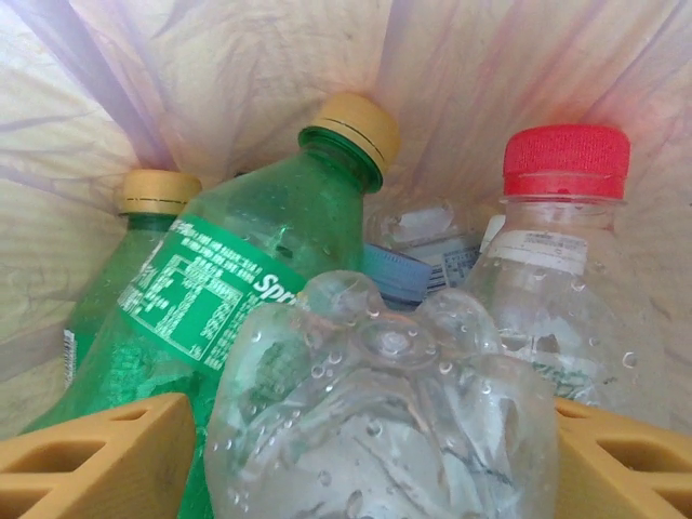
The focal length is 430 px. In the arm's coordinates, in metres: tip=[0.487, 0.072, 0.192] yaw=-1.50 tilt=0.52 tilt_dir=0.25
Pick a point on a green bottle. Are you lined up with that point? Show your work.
Green bottle: at (245, 243)
Spot straight below the gripper: (349, 413)
Gap right in the image ≈ -0.024 m
Gap up in the image ≈ 0.039 m
Image right, in the arm's axes = (cos(yaw), sin(yaw)) = (cos(-1.50), sin(-1.50)) = (0.071, -0.997)
Image up, in the arm's axes = (-sin(yaw), cos(yaw)) = (0.997, 0.071)
Move = gap right × image right + gap up × image up = -0.024 × (0.071, -0.997) + 0.039 × (0.997, 0.071) = (0.037, 0.027) m
New position = tip + move = (0.487, 0.072) + (0.037, 0.027) = (0.524, 0.099) m
Length of the move = √(0.037² + 0.027²) = 0.046 m
Lined up (within 0.02 m)? 0.046 ≥ 0.02, so no
